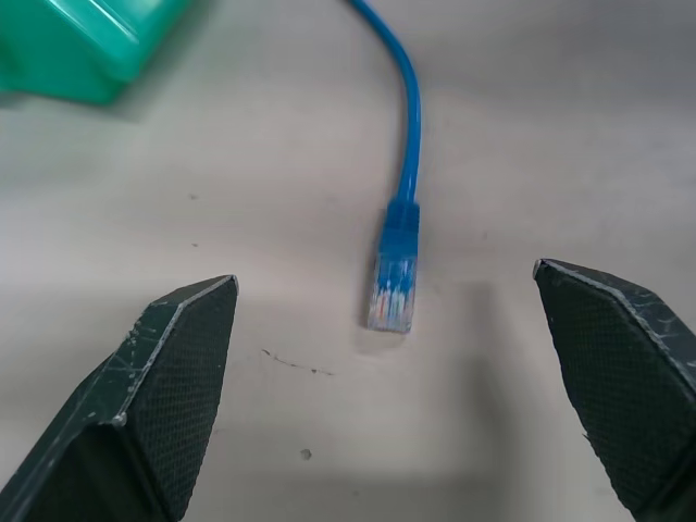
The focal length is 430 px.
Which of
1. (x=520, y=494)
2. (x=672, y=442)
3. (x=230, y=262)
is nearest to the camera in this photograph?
(x=672, y=442)

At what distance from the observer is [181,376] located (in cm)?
6.9

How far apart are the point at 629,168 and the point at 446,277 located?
0.078 metres

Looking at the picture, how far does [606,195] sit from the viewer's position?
136mm

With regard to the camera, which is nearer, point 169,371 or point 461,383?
point 169,371

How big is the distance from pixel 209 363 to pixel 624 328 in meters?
0.073

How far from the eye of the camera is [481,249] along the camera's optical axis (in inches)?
4.95

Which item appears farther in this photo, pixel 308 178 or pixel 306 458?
pixel 308 178

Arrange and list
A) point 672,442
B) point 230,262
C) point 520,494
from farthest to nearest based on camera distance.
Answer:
point 230,262, point 520,494, point 672,442

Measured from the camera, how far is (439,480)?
96mm

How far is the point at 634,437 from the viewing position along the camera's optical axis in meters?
0.066

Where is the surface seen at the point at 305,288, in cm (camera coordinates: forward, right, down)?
(12.0, -1.2, 0.7)

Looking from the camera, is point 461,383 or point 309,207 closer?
point 461,383

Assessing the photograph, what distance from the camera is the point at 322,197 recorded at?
13.5cm

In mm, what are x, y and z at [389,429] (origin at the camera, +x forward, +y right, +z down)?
(102, 10, 40)

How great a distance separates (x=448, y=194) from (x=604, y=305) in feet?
0.227

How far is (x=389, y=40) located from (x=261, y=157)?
71 millimetres

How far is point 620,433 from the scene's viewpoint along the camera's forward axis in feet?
0.228

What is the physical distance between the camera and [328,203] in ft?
0.439

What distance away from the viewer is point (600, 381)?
0.244 feet

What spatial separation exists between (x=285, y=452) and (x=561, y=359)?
0.209 feet

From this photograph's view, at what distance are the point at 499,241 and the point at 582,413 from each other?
0.058 m

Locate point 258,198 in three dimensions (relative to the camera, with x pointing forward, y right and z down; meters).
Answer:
(0.135, -0.028, -0.020)
